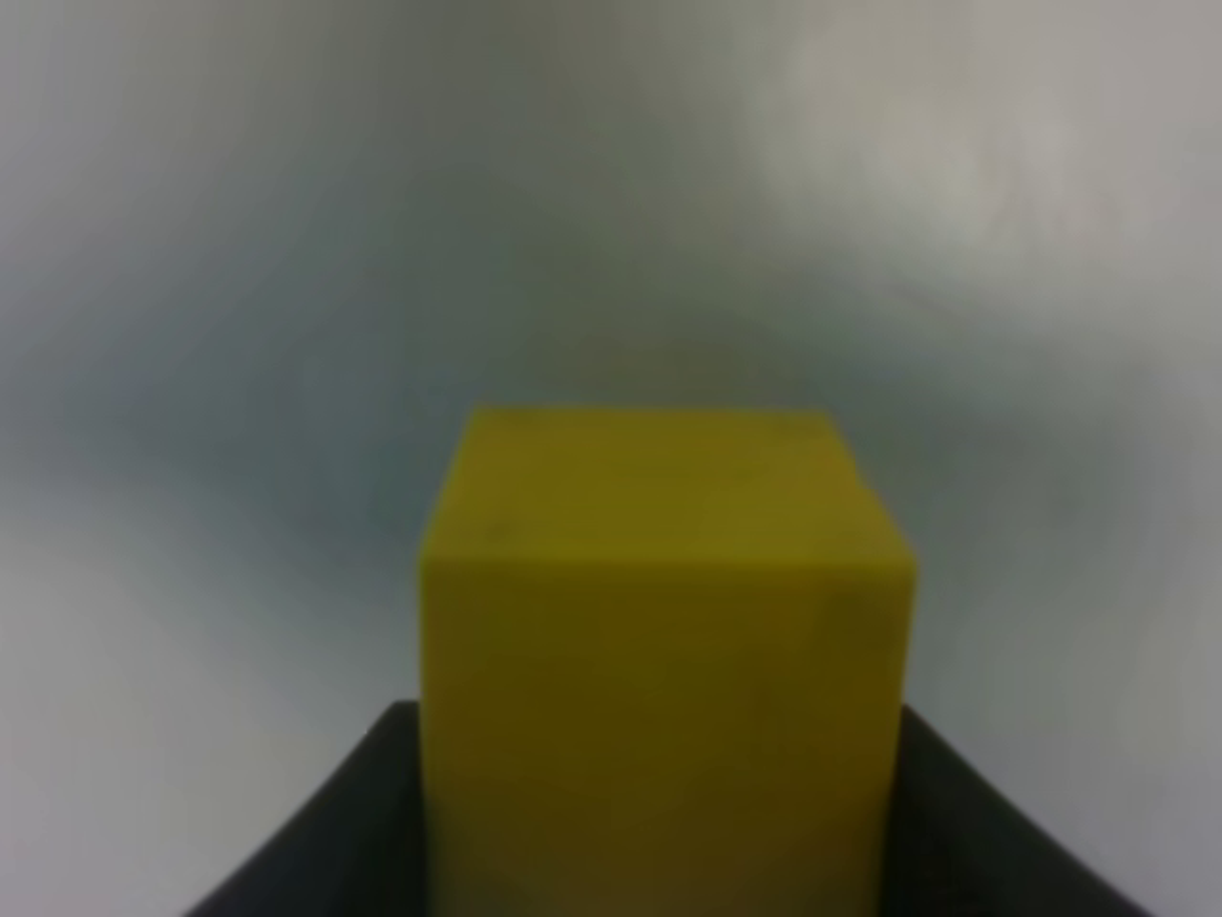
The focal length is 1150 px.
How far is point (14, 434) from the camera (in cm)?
16.3
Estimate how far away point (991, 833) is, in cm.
9.3
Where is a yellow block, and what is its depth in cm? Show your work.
Pixel: (665, 650)
Edges: (421, 661), (904, 661)
Size in pixels = 904 − 421 = 483 px
Actual size ≈ 4.1 cm
Distance = focal length × actual size / size in pixels = 1150 × 4.1 / 483 = 9.8 cm
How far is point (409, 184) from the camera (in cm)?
14.6
